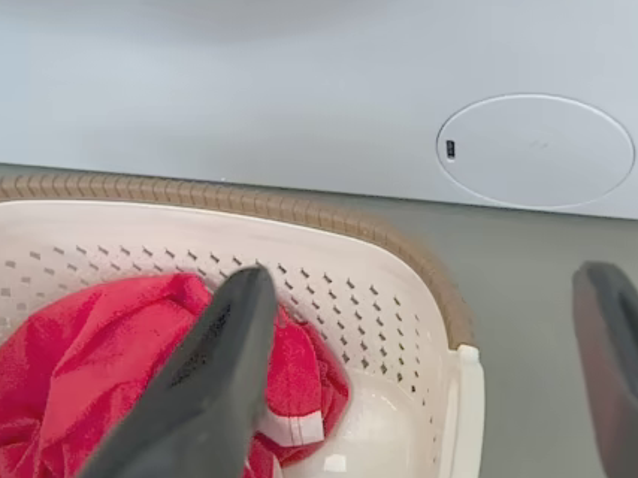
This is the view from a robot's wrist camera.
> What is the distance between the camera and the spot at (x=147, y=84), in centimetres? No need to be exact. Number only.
42
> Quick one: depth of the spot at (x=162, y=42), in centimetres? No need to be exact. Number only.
38
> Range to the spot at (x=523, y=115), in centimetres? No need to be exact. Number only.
36
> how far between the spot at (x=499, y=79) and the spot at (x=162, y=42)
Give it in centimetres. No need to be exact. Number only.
17
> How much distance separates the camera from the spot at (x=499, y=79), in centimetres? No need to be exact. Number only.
34
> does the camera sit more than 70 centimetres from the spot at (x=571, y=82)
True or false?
false
